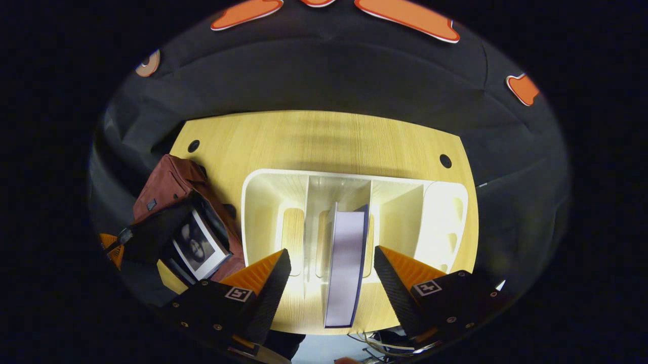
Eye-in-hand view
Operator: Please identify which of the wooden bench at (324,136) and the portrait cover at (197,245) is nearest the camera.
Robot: The portrait cover
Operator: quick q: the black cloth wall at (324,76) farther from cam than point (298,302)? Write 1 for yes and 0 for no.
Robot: 0
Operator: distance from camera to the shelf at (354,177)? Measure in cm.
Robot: 19.2 cm
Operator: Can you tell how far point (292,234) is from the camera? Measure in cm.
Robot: 34.9 cm
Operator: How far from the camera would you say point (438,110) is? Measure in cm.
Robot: 30.9 cm
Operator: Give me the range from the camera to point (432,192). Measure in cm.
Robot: 20.0 cm
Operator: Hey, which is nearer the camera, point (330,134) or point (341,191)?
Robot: Point (341,191)
